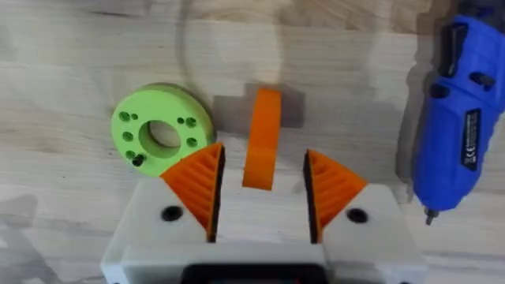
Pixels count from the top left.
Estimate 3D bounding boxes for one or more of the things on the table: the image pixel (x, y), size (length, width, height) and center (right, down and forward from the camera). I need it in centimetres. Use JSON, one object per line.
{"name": "orange plastic block", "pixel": [260, 161], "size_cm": [4.2, 1.9, 8.8], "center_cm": [0.9, -1.0, 21.5]}
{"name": "green plastic ring", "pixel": [171, 105], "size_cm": [8.8, 7.0, 2.4], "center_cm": [-8.2, -1.4, 25.8]}

